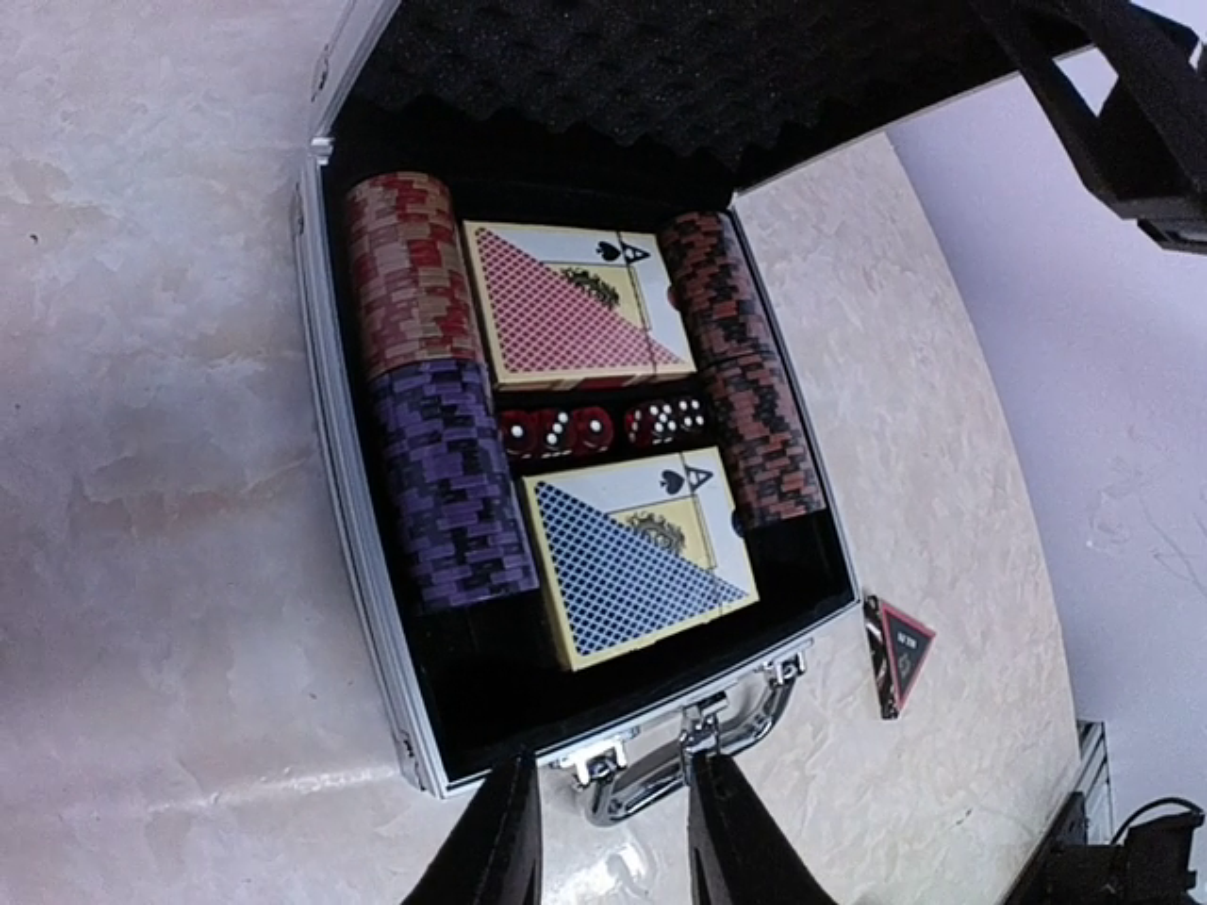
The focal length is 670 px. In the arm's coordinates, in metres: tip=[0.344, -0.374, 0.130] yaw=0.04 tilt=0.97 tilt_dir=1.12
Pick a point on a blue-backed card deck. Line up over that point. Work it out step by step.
Blue-backed card deck: at (644, 551)
Going straight down, the gripper lands at: (426, 745)
Gap right in the picture: about 0.078 m
Gap up in the picture: about 0.064 m
Picture right, in the arm's axes = (cos(yaw), sin(yaw)) = (cos(0.04), sin(0.04)) = (0.999, 0.040)
Picture up, in the arm's axes = (-sin(yaw), cos(yaw)) = (-0.040, 0.999)
Move = gap right * picture right + gap up * picture up = 0.078 * (0.999, 0.040) + 0.064 * (-0.040, 0.999) = (0.075, 0.067) m
New position = tip + move = (0.344, -0.374) + (0.075, 0.067) = (0.419, -0.307) m
Length of the move = sqrt(0.075^2 + 0.067^2) = 0.101 m
Already lined up (within 0.02 m)? 0.101 >= 0.02, so no
